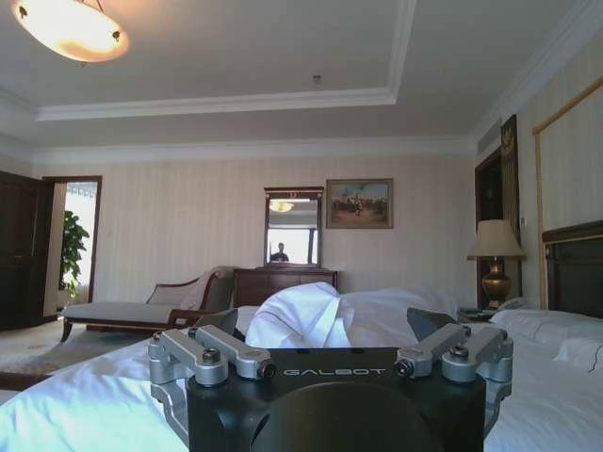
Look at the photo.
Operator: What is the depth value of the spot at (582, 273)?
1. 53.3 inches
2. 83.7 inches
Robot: 2.
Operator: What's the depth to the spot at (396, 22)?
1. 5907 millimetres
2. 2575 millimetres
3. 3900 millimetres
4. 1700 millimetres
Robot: 2.
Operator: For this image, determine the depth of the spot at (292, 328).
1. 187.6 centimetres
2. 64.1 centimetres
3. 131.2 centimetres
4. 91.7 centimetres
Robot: 4.
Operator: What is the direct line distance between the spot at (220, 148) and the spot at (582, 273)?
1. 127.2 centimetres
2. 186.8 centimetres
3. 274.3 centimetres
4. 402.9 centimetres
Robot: 4.
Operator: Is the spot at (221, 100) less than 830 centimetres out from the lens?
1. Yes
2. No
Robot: 1.
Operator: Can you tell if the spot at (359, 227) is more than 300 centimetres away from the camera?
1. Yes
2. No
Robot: 1.
